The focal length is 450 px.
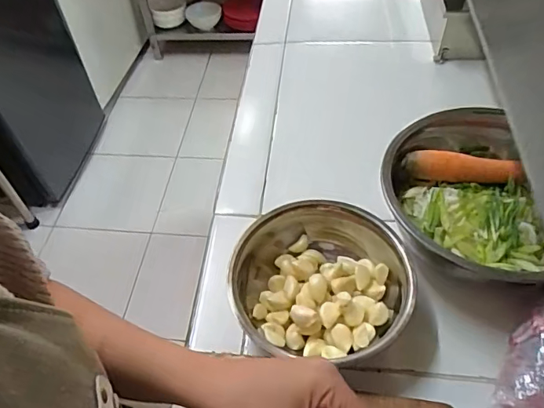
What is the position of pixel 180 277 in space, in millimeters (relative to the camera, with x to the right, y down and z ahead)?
(-369, 294, 1794)

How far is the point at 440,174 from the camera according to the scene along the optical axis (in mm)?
527

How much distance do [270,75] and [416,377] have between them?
114.3cm

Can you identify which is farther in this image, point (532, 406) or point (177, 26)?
point (177, 26)

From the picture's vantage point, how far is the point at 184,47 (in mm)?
2492

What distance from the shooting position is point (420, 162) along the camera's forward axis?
1.723ft

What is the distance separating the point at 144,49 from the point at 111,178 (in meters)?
0.787

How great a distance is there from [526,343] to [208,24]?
7.603 feet

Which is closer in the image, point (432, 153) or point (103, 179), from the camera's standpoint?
point (432, 153)

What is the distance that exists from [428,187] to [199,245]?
1324mm

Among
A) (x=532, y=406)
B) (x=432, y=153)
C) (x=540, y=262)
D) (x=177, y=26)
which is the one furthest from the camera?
(x=177, y=26)

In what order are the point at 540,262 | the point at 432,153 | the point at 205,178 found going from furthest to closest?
the point at 205,178 > the point at 432,153 > the point at 540,262

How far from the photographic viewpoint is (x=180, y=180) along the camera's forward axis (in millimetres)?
2002

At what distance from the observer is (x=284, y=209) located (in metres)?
0.503

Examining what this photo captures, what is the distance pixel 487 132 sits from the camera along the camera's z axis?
1.979 feet

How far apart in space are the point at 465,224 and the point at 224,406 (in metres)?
0.318

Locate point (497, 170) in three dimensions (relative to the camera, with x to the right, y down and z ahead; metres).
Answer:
(0.249, -0.037, 0.511)

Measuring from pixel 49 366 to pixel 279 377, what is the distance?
14.1 centimetres

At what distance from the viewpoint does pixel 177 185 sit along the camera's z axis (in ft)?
6.586

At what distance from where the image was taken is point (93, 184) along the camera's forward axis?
7.068 feet

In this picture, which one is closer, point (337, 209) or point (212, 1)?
point (337, 209)

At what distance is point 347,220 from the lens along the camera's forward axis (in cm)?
50.8

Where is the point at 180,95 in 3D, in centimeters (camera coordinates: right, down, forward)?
(-48.8, -58.2, 239.8)
